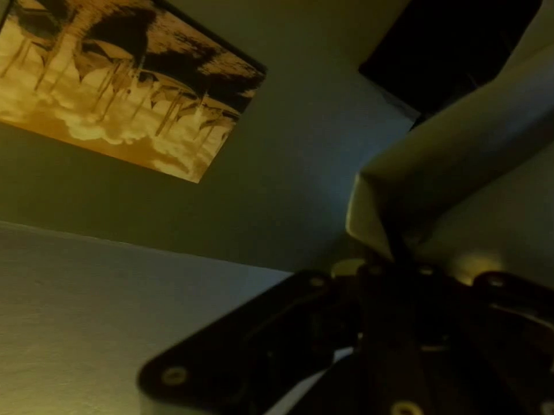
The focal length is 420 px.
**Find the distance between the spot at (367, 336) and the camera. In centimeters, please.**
9.0 cm

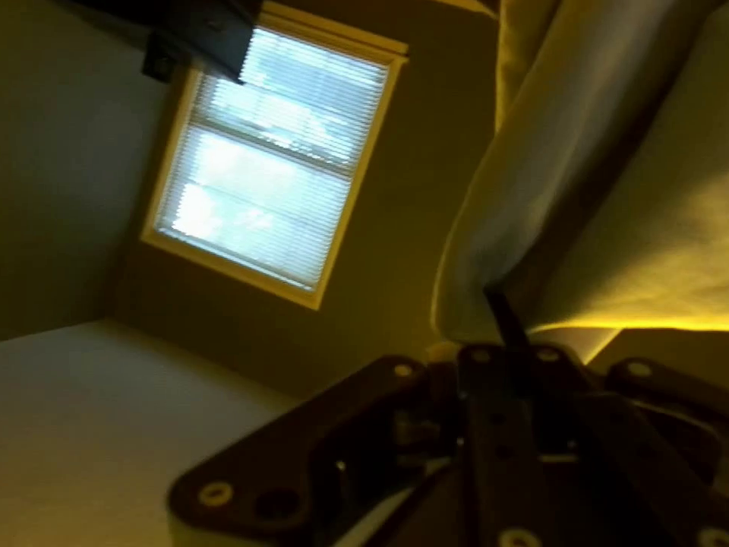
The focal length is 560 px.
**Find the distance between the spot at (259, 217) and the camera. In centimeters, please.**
246.1 cm

